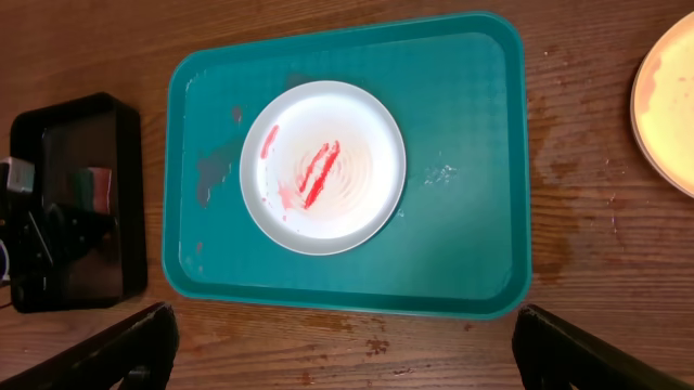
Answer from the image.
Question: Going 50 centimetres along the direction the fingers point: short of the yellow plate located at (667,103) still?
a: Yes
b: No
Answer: b

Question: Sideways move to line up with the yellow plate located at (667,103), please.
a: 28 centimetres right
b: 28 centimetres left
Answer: a

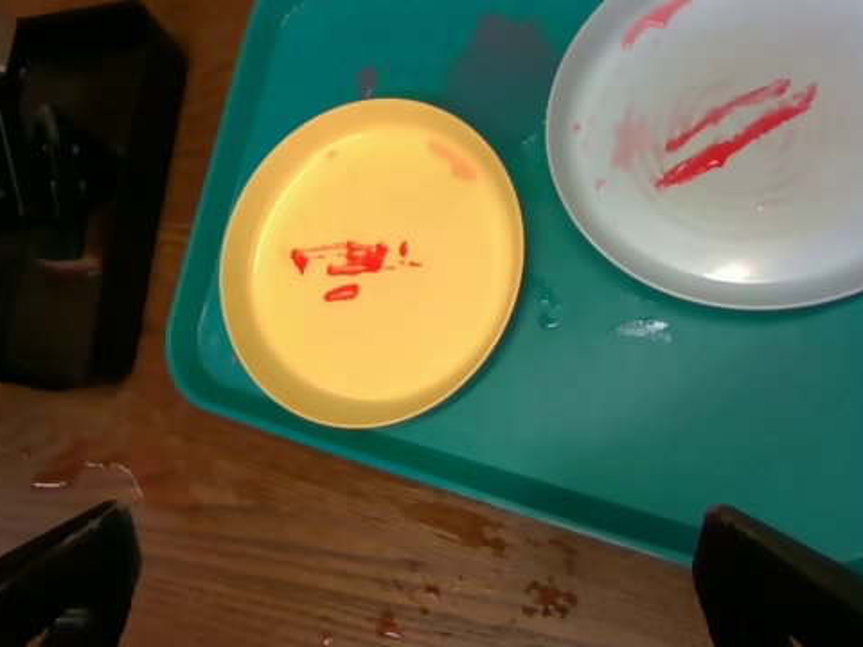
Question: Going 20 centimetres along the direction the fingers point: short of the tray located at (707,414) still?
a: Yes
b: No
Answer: b

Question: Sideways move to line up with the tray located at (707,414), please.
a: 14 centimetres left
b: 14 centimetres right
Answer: b

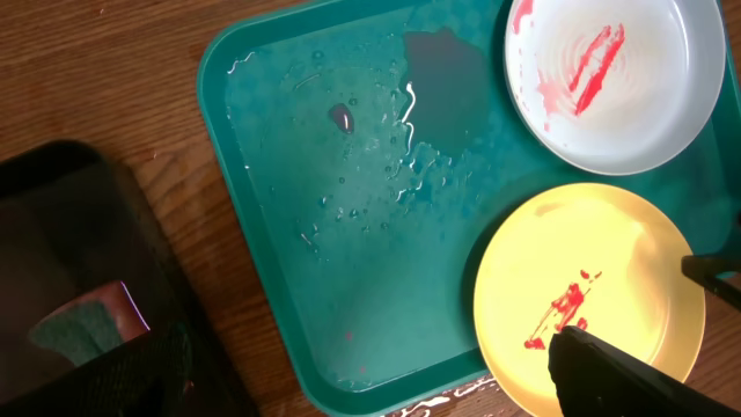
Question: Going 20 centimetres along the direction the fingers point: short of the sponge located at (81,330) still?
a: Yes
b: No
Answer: b

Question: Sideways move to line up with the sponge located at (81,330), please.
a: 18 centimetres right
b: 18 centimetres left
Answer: b

